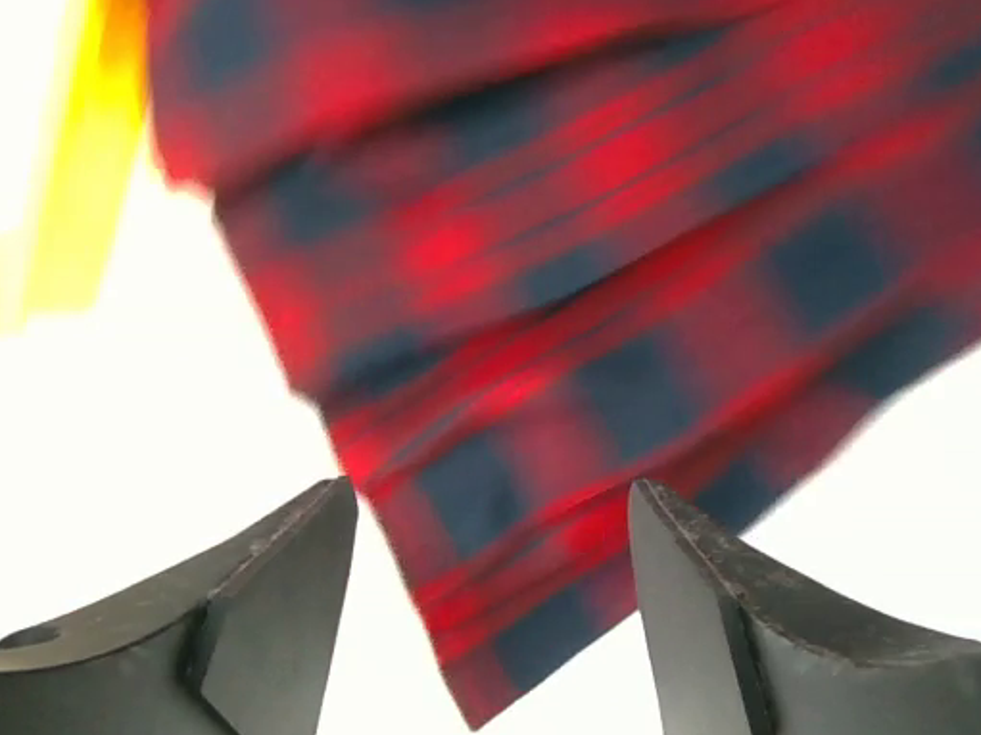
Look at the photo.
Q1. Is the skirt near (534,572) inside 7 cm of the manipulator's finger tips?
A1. No.

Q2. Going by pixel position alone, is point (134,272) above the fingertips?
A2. Yes.

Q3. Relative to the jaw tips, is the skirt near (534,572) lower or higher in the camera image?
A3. Lower.

